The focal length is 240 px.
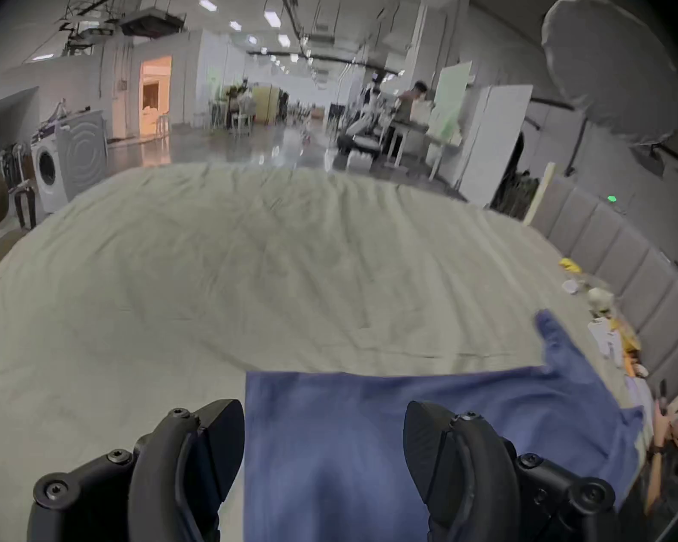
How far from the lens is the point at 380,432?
18.4 cm

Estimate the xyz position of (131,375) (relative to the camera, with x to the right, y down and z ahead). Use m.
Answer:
(-0.207, 0.099, 0.169)

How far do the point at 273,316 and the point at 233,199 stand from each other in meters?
0.372

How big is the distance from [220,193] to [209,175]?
0.590ft

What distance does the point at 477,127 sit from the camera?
108.68 inches

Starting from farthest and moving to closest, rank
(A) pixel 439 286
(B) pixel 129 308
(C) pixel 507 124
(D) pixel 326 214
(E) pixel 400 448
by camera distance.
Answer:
1. (C) pixel 507 124
2. (D) pixel 326 214
3. (A) pixel 439 286
4. (B) pixel 129 308
5. (E) pixel 400 448

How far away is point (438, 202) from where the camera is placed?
82.1 centimetres

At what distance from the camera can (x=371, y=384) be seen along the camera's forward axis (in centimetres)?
22.4

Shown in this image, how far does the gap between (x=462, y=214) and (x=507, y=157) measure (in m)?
2.252

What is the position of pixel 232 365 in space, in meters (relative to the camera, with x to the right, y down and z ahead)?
(-0.103, 0.091, 0.210)

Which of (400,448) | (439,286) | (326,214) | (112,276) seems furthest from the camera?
(326,214)

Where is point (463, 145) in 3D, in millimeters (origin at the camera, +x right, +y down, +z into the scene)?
(1912, -1957, 3177)

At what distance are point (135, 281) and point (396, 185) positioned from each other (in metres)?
0.853

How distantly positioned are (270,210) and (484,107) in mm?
3705

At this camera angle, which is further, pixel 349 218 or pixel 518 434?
pixel 349 218

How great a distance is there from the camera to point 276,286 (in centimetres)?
31.4

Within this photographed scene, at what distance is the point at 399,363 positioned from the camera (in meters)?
0.252

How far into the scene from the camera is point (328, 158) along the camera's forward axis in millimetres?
3581

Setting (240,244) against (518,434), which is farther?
(240,244)

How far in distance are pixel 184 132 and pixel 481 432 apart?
6.792 metres

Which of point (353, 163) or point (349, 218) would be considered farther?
point (353, 163)

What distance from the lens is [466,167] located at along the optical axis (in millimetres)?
3091

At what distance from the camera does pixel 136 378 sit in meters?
0.168
